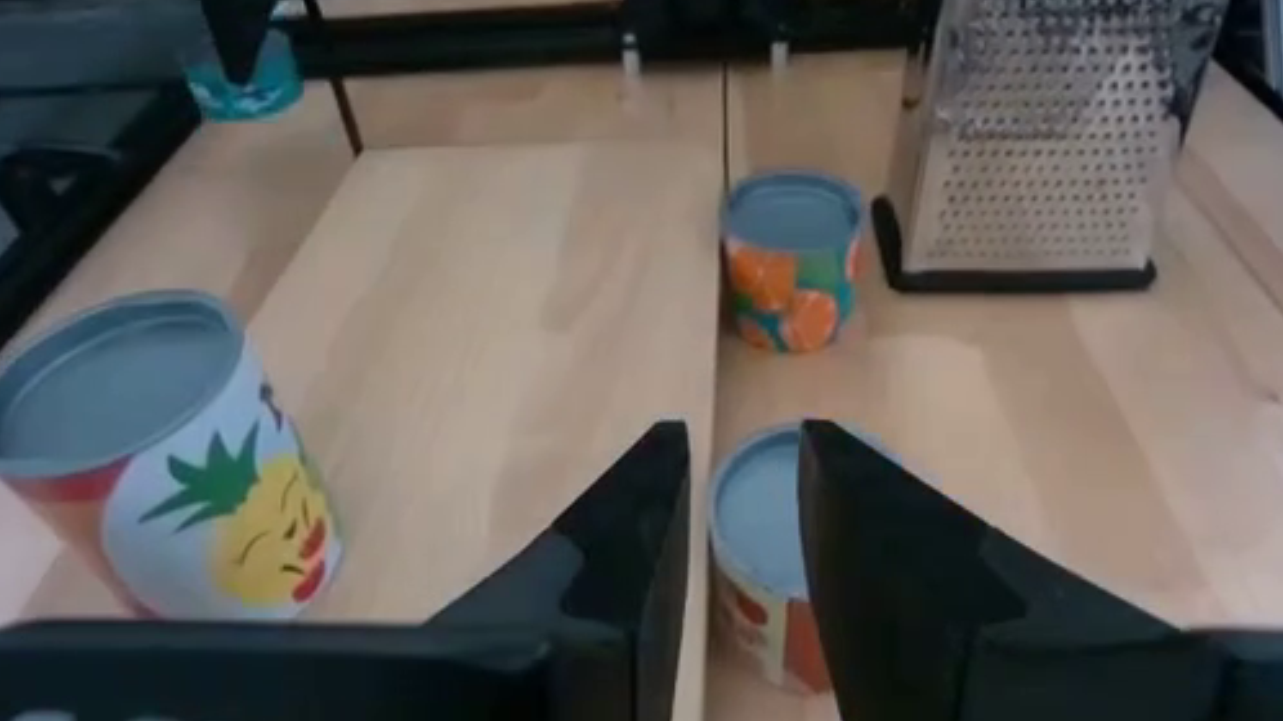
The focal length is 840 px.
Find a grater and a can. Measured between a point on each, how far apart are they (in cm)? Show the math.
Grater: at (1075, 1), depth ≈ 32.6 cm
Can: at (101, 384), depth ≈ 21.9 cm
Difference in the image plane ≈ 34.2 cm
Depth difference = 32.6 − 21.9 = 10.7 cm
Straight-line distance = √(difference in the image plane² + depth difference²) = √(34.2² + 10.7²) = 35.8 cm
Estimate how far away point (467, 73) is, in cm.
62.9
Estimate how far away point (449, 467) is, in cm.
28.4
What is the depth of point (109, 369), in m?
0.222
